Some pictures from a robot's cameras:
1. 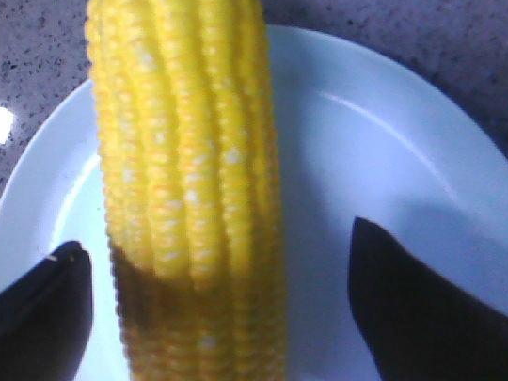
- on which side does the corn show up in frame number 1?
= left
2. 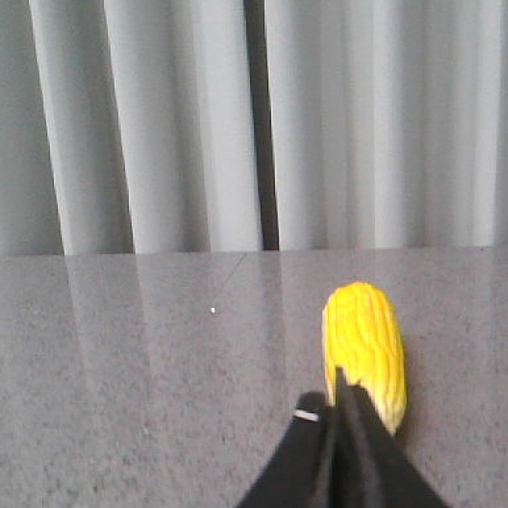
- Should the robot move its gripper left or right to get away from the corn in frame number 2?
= left
